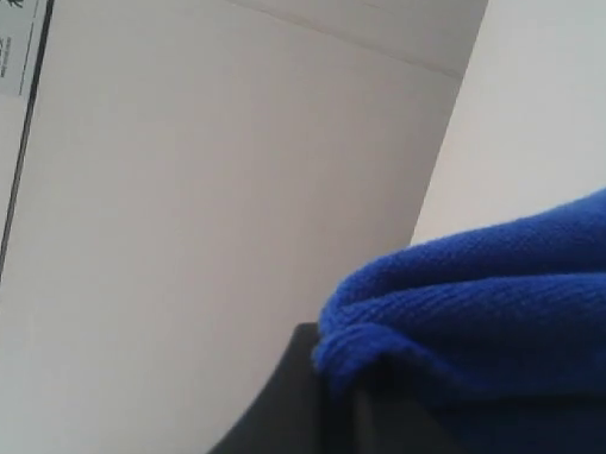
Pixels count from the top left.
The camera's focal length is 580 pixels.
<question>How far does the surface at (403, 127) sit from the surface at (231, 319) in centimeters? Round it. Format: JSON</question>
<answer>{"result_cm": 45}</answer>
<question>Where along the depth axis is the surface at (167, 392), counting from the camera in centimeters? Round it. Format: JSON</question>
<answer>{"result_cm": 103}</answer>
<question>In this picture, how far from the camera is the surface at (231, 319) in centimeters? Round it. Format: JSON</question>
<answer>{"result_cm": 102}</answer>
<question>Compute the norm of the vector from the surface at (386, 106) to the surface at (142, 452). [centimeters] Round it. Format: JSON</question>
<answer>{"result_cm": 74}</answer>
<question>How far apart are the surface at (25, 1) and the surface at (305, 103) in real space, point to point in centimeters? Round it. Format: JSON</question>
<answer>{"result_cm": 41}</answer>
